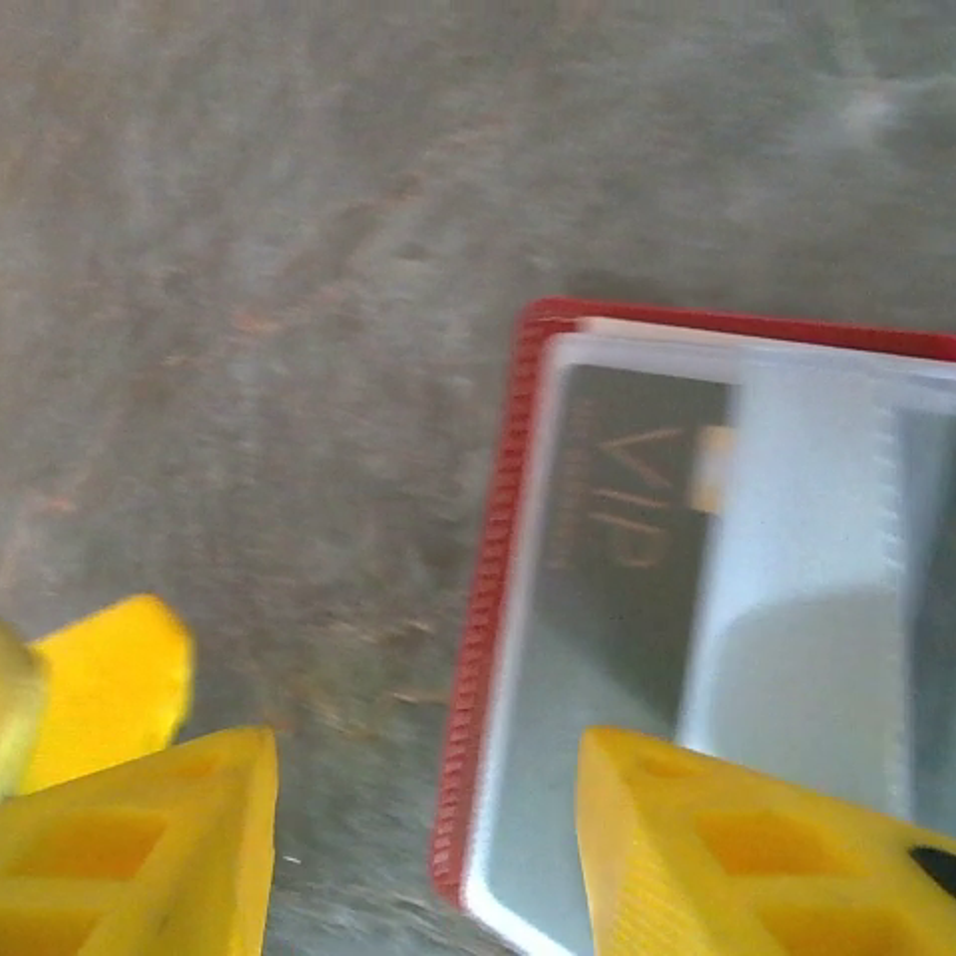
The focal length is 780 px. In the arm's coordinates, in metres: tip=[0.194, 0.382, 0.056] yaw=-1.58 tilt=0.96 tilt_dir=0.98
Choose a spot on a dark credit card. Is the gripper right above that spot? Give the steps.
Dark credit card: at (626, 536)
Spot straight below the gripper: (589, 715)
Offset right in the picture ≈ 0.007 m
Offset up in the picture ≈ 0.026 m
Picture right, in the arm's axes = (cos(yaw), sin(yaw)) = (cos(-1.58), sin(-1.58)) = (-0.009, -1.000)
Picture up, in the arm's axes = (-sin(yaw), cos(yaw)) = (1.000, -0.009)
Move = offset right × picture right + offset up × picture up = 0.007 × (-0.009, -1.000) + 0.026 × (1.000, -0.009) = (0.026, -0.007) m
Target = tip + move = (0.194, 0.382) + (0.026, -0.007) = (0.220, 0.375) m
Distance to move = √(0.026² + (-0.007)²) = 0.027 m
Lined up (within 0.02 m)? 0.027 ≥ 0.02, so no
